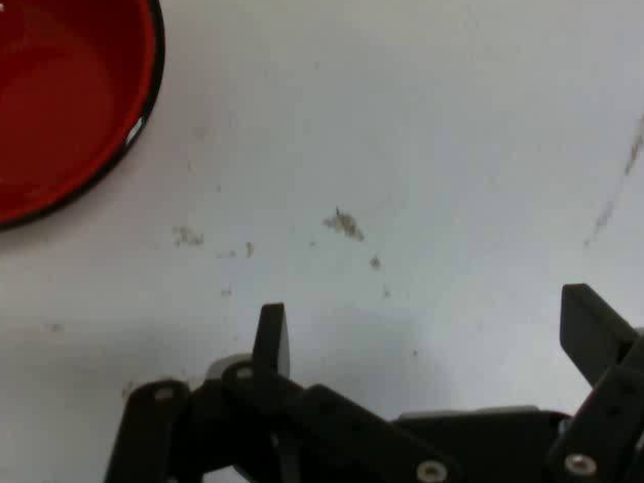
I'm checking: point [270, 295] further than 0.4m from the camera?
no
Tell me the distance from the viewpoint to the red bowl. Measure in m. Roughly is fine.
The camera is 0.29m from the red bowl.
